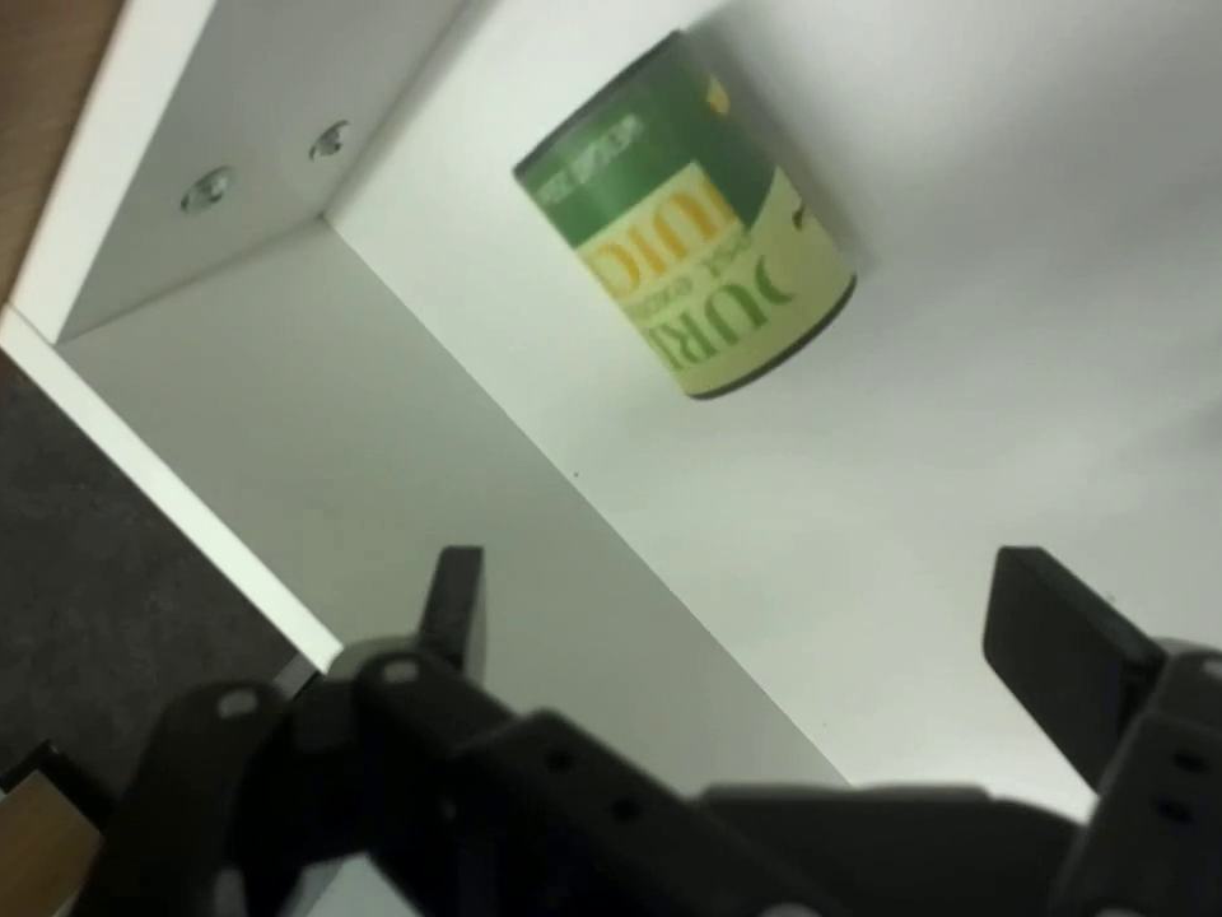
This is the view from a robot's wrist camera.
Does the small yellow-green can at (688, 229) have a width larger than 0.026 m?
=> Yes.
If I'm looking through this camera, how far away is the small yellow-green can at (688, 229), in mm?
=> About 173 mm.
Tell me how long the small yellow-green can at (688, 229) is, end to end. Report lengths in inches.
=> 2.4 in.
